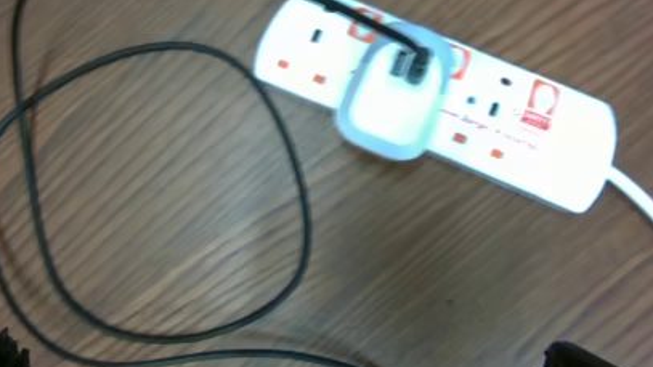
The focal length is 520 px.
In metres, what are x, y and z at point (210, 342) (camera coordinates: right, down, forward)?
(-0.072, 0.099, 0.320)

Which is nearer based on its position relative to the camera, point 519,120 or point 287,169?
point 519,120

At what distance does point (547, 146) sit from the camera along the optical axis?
29.6 centimetres

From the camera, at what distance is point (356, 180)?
12.65 inches

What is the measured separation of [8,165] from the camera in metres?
0.319

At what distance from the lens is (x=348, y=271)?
1.054ft

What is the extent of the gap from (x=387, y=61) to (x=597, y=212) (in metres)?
0.164

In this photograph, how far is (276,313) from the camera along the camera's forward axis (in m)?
0.321

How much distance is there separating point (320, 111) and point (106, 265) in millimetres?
165

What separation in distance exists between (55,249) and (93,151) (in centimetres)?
6.7

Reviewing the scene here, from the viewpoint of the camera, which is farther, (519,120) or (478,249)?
(478,249)

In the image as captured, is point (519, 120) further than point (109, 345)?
No

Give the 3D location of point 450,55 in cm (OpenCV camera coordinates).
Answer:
(6.3, -6.6, 27.0)

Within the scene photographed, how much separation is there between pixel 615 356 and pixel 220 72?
29.4 cm

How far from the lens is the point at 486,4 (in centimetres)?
32.2

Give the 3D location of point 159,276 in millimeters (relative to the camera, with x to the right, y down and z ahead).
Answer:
(-105, 58, 320)

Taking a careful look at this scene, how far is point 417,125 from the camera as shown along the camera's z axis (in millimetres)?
265

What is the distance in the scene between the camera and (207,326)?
0.320m

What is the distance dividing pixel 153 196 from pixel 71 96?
0.273 feet

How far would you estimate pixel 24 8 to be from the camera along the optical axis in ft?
1.051

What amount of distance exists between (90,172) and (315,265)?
0.153m
